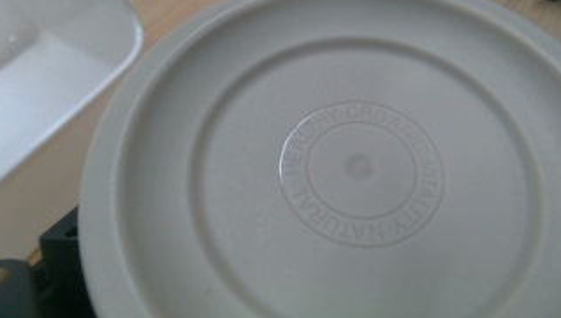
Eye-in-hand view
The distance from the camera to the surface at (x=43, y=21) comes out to 0.235 m.
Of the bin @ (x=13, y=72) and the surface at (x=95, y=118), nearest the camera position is the surface at (x=95, y=118).
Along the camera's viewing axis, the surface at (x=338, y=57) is 0.085 m out.
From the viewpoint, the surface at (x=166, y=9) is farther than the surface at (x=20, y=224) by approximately 0.106 m.
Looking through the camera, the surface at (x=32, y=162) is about 0.139 m away.
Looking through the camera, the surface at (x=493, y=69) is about 0.078 m away.
